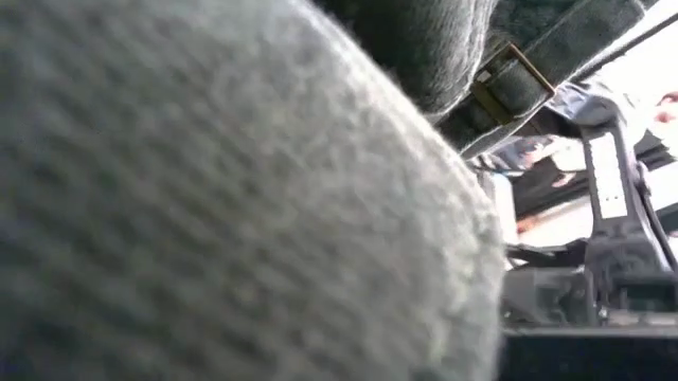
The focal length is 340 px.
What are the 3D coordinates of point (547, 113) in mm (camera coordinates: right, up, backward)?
(250, 97, -414)

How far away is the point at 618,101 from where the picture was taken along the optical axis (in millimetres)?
353

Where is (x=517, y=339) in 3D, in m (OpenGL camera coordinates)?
(0.019, -0.015, -0.036)

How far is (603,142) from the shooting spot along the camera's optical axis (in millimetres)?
350

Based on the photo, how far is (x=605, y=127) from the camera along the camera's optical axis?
1.165ft

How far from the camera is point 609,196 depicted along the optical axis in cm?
31.9

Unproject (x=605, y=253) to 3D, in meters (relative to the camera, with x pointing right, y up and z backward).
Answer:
(0.222, -0.050, -0.286)

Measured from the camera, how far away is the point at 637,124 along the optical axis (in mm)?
344

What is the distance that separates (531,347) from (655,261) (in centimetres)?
31.3

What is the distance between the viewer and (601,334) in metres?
0.036

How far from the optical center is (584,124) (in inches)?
14.69

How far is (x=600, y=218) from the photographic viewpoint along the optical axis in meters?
0.313

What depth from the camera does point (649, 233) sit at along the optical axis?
28.5 cm
